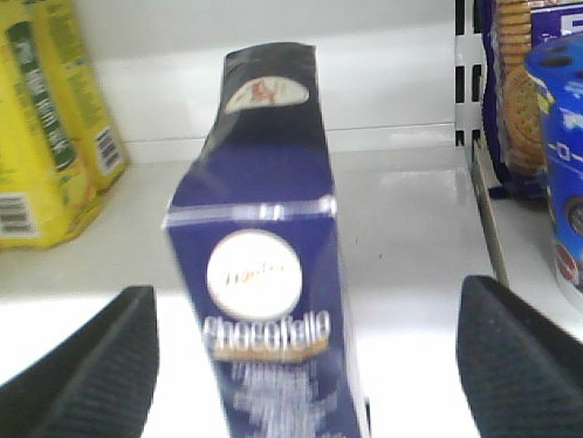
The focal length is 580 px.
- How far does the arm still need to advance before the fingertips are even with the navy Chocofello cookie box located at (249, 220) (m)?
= 0.021
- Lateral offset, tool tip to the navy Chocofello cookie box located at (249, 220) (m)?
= left by 0.013
